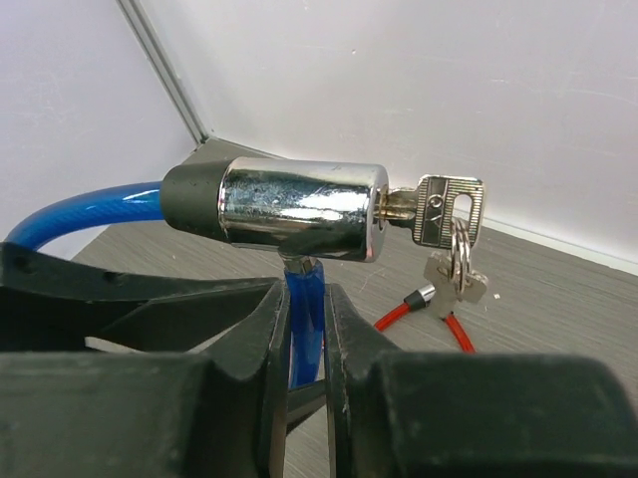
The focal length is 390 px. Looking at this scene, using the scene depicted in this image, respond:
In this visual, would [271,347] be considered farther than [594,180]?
No

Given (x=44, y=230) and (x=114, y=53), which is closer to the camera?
(x=44, y=230)

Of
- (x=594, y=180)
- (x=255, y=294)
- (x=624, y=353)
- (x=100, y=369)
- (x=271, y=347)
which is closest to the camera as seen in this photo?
(x=100, y=369)

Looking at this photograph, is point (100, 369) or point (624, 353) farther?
point (624, 353)

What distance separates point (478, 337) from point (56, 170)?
0.80 m

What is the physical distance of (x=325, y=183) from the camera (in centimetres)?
9.4

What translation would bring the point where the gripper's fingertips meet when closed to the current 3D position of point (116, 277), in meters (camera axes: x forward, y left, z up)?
(0.011, 0.079, 0.004)

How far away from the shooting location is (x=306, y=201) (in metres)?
0.09

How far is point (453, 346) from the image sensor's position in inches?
19.02

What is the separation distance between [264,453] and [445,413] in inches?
1.87

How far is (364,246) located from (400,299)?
0.47 m

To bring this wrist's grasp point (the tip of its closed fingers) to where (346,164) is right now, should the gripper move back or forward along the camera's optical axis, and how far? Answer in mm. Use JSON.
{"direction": "back", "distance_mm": 52}

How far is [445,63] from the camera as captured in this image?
1.547 feet

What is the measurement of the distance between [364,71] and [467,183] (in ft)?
1.68

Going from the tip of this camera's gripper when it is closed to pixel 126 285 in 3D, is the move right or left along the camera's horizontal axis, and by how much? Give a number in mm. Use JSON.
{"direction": "left", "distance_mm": 75}

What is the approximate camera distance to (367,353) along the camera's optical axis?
8.1cm

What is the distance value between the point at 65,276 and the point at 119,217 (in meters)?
0.05

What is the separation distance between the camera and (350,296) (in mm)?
565

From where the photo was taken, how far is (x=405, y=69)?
20.06 inches

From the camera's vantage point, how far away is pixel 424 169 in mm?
617

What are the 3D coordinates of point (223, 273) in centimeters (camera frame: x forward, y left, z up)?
(64.9, 14.9, -4.9)

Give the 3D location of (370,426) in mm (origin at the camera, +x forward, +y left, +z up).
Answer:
(47, -7, -22)

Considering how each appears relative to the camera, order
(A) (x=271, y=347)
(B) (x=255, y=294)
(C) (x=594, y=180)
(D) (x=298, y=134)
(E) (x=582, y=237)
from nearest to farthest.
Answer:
1. (A) (x=271, y=347)
2. (B) (x=255, y=294)
3. (C) (x=594, y=180)
4. (E) (x=582, y=237)
5. (D) (x=298, y=134)

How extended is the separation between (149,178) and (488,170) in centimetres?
73.1

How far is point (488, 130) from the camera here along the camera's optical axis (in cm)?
50.2

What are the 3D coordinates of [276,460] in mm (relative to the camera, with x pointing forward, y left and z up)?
(85, 8, -47)

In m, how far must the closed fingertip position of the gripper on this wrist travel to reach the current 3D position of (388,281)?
0.43
